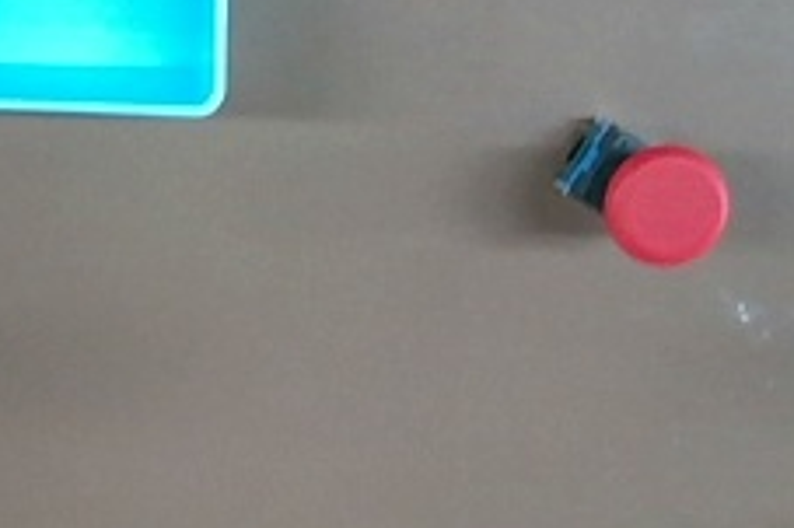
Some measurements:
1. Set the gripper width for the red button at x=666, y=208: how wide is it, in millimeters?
~38 millimeters.
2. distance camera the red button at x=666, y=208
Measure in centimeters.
~42.2 centimeters.
